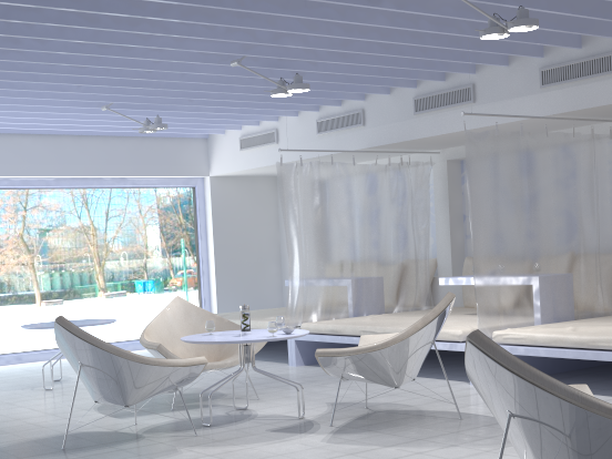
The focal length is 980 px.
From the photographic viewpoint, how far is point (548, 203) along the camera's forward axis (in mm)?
7739

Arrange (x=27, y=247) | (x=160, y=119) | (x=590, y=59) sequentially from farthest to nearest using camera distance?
1. (x=27, y=247)
2. (x=160, y=119)
3. (x=590, y=59)

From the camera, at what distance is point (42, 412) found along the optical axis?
6.81 m

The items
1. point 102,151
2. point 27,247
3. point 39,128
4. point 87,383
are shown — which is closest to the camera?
point 87,383

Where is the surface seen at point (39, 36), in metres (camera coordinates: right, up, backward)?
(-1.65, 1.20, -6.07)

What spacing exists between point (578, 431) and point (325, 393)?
4.17 metres

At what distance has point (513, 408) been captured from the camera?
3.26m

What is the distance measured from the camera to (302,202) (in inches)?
358

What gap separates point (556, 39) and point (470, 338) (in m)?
4.76

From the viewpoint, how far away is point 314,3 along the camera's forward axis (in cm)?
608

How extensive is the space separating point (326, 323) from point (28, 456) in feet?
12.5

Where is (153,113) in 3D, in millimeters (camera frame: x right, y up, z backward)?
(-1511, 1145, -9739)

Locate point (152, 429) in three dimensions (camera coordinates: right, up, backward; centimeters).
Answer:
(-94, -123, -594)

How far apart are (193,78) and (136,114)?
1.81 meters

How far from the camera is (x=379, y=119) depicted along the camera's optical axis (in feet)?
31.0

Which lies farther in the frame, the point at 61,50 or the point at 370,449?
the point at 61,50

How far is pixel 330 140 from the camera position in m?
10.0

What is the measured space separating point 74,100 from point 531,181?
388cm

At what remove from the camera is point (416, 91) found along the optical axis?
356 inches

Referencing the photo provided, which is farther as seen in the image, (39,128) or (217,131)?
(217,131)

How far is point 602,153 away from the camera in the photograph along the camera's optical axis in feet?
26.9

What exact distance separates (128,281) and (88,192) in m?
1.29

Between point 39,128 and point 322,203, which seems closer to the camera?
point 322,203
